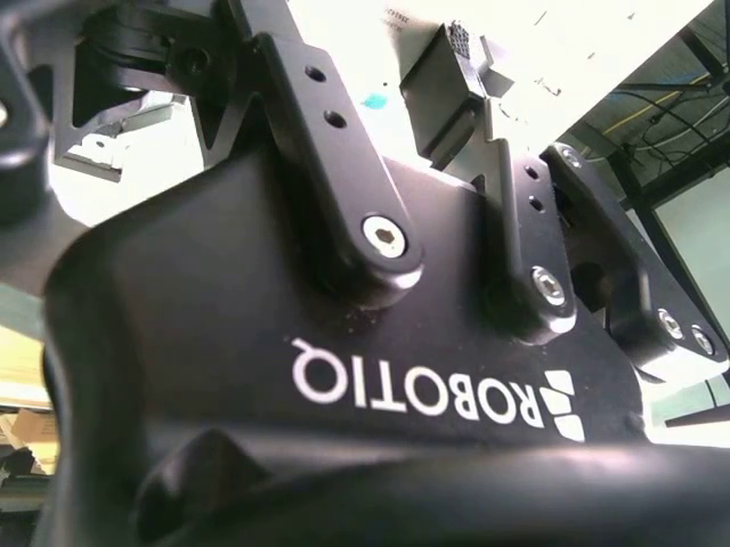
Measured from the camera, the spot at pixel column 386, row 99 is 18.0 cm away.
From the lens, the spot at pixel column 463, row 295 is about 8.9 cm away.
Along the viewing axis, the spot at pixel column 525, row 34 lies beyond the spot at pixel column 580, row 331 by 23.7 cm.
In the real scene, the spot at pixel column 463, row 295 and the spot at pixel column 580, row 331 are separated by 3.3 cm, point to point.
Seen from the camera, the spot at pixel column 674, row 67 lies at a depth of 134.2 cm.
From the lens, the spot at pixel column 258, row 48 is about 9.6 cm away.
The camera sees the spot at pixel column 137, row 133 at a depth of 24.2 cm.
